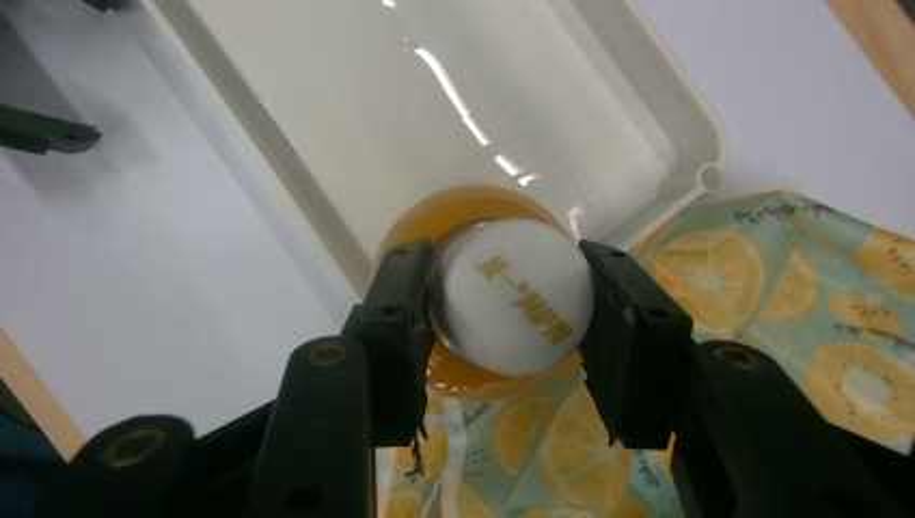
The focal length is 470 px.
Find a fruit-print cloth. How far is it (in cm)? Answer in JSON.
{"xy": [788, 277], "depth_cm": 23.3}
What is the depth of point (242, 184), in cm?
25.2
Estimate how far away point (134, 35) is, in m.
0.251
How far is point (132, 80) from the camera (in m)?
0.249
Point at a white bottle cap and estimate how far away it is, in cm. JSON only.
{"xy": [512, 292], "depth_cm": 9.2}
